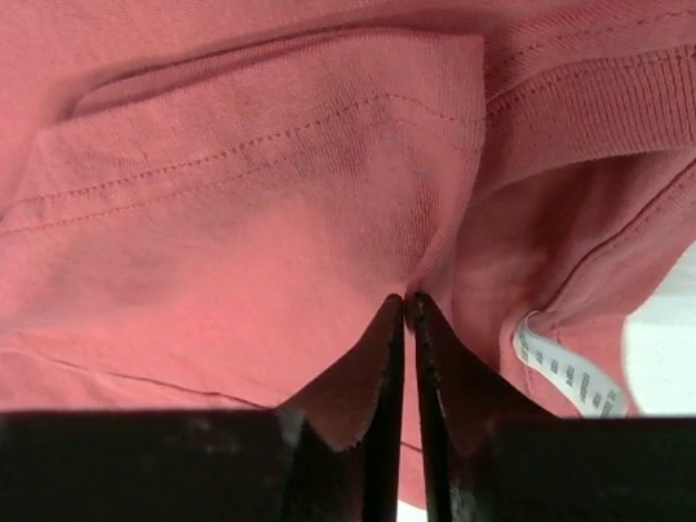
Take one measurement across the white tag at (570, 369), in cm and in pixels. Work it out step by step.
Real size ≈ 1.1 cm
Edge pixels: (555, 386), (582, 357)
Size in the image = sqrt((582 - 555)^2 + (386 - 357)^2) = 40 px
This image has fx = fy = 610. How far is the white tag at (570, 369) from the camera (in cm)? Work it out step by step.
Depth = focal length * real size / size in the image = 610 * 1.1 / 40 = 16.8 cm
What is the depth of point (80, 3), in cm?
12.0
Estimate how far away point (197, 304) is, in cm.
19.0
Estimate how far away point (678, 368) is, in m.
0.177
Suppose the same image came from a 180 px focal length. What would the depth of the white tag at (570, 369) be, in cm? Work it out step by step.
Depth = focal length * real size / size in the image = 180 * 1.1 / 40 = 5.0 cm
